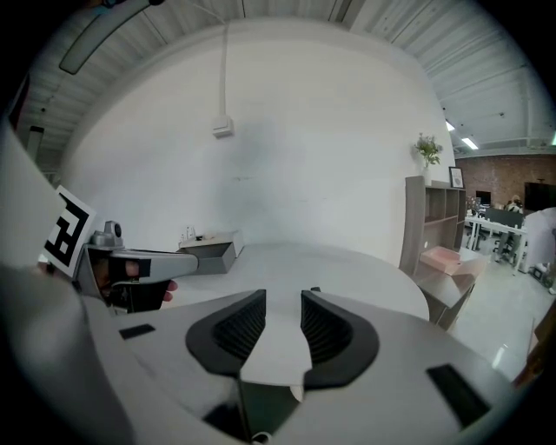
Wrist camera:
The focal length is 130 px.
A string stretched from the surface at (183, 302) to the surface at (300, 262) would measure 34.1 centimeters.
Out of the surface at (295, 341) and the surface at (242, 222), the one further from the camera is the surface at (242, 222).
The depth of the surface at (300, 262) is 40.4 centimeters.
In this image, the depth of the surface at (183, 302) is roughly 24.9 centimeters.
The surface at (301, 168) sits 55.5 centimeters from the camera.
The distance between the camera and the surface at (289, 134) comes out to 52.4 centimeters.
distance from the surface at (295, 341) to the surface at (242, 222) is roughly 51.0 centimeters
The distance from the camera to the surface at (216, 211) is 57.9 centimeters.
